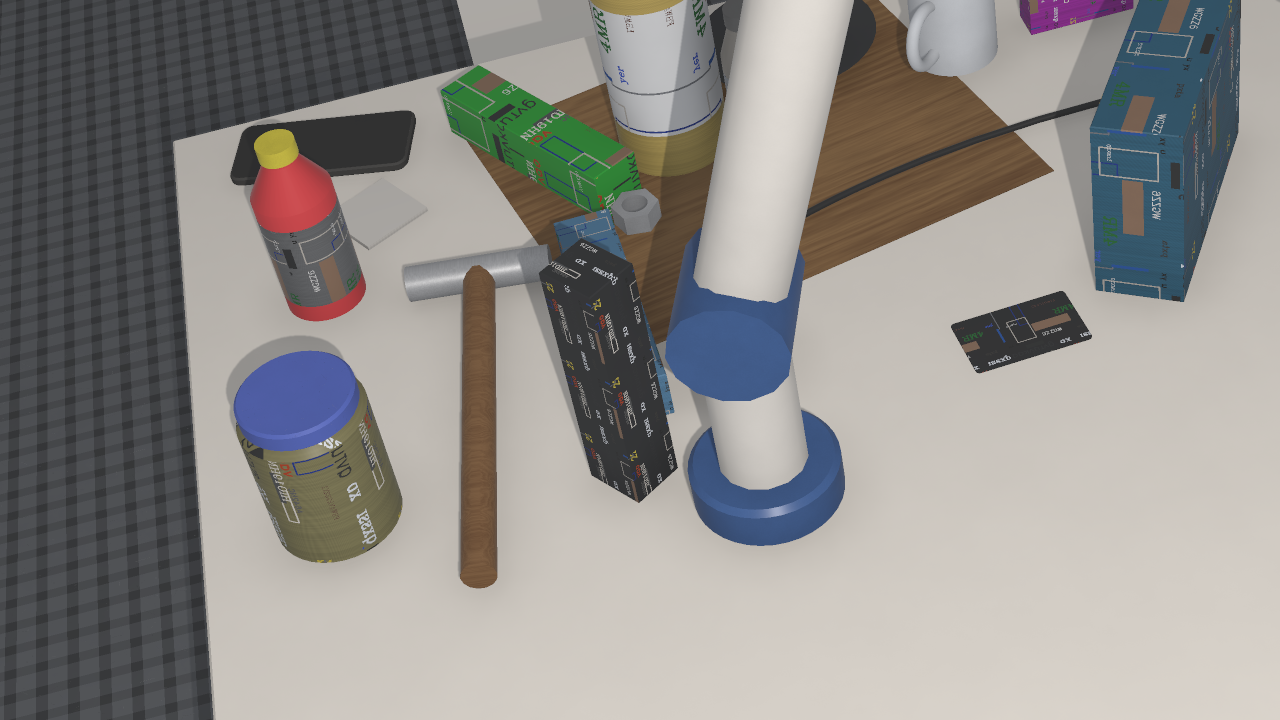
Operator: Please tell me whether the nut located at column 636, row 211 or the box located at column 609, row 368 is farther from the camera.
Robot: the nut
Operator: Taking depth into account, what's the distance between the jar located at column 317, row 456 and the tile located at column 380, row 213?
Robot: 0.38 meters
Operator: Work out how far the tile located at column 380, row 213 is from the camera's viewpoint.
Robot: 1.82 meters
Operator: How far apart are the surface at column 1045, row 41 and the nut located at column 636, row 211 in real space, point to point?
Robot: 0.37 meters
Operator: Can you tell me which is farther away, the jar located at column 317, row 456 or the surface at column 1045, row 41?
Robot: the surface at column 1045, row 41
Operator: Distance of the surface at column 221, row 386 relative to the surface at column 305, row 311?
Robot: 0.09 meters
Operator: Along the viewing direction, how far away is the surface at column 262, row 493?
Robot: 1.53 meters
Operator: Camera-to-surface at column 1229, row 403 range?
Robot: 1.53 meters
